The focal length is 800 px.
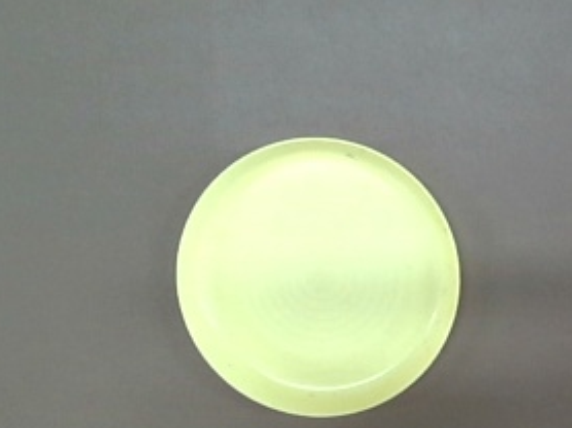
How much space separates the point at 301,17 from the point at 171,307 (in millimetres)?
212

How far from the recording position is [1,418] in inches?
23.20

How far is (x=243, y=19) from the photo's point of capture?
540mm

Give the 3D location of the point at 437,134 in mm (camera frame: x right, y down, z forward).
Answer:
(100, -52, 525)

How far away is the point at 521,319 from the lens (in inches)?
20.61

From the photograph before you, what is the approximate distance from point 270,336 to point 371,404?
0.273 feet

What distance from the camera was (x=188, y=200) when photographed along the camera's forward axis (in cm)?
55.6

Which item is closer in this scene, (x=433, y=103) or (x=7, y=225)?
(x=433, y=103)

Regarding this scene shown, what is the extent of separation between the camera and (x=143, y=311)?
56.6 centimetres

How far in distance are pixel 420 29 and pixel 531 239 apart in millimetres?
155

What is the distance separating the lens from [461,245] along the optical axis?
1.729 ft

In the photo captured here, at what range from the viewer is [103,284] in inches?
22.42

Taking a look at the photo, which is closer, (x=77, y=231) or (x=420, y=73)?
(x=420, y=73)

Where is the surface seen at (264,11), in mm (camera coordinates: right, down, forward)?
(-12, -129, 538)

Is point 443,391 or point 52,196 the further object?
point 52,196

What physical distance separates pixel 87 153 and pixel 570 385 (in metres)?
0.36

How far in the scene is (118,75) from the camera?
0.56 meters

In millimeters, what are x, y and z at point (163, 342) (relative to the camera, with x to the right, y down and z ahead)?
(-83, 90, 566)

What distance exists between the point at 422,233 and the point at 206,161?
151mm

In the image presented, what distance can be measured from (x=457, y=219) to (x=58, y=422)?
31.5 cm

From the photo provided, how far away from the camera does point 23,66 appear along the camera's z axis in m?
0.57
